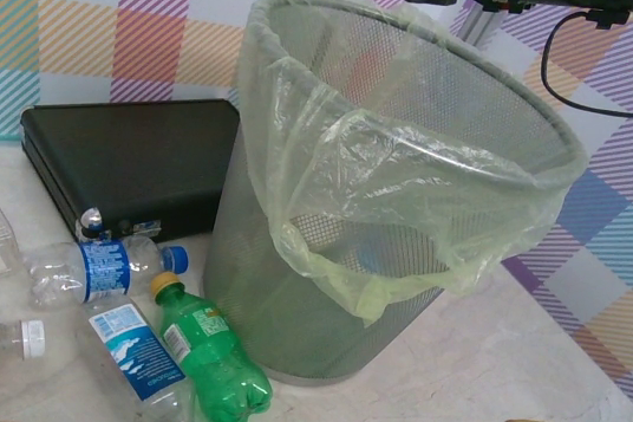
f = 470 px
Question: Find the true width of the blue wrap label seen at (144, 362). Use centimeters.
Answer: I'd say 4.0 centimeters.

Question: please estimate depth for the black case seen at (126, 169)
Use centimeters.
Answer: It's about 50.6 centimeters away.

